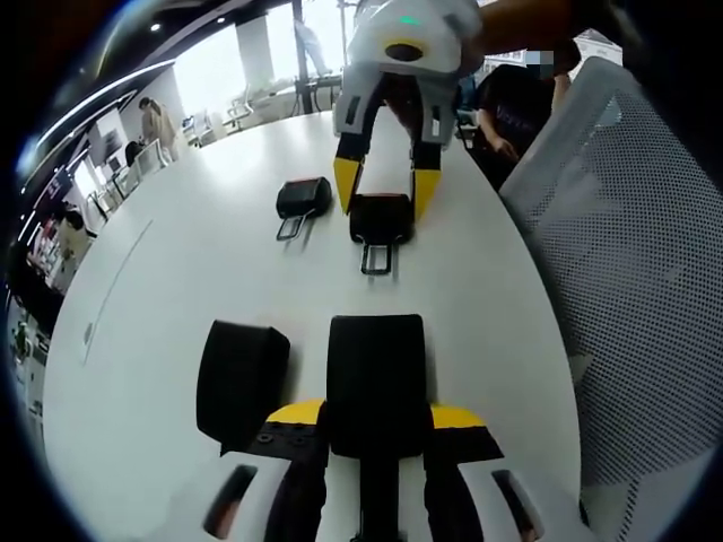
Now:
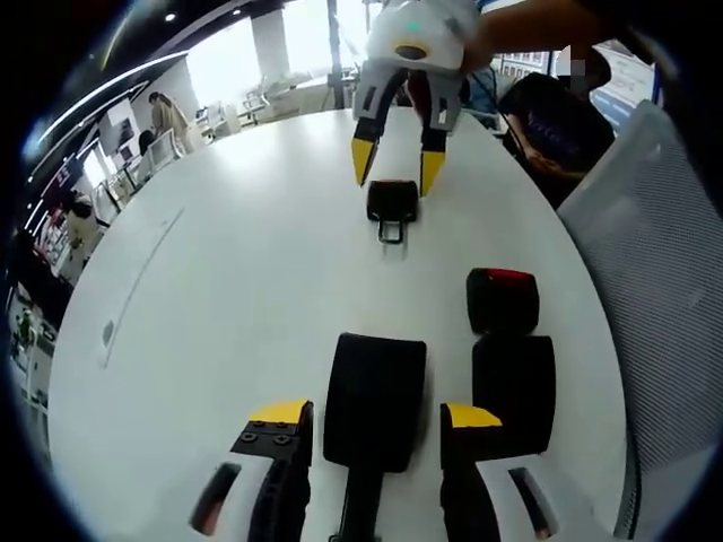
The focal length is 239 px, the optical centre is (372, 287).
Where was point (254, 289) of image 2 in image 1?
[182, 283]
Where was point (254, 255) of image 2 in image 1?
[188, 255]
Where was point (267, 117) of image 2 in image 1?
[251, 125]
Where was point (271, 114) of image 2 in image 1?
[256, 121]
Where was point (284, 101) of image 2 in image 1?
[267, 108]
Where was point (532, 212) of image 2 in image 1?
[465, 193]
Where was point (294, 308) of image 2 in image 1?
[204, 298]
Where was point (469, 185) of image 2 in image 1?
[395, 173]
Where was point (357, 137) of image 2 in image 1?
moved
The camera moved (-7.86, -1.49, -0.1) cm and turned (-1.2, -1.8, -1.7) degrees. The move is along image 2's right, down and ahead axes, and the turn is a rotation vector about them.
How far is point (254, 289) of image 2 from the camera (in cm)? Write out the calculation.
In image 1: (182, 283)
Lens distortion: too large to triangulate
Depth ≈ 18.6 cm
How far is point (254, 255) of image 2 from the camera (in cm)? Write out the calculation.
In image 1: (188, 255)
Lens distortion: too large to triangulate
Depth ≈ 20.8 cm
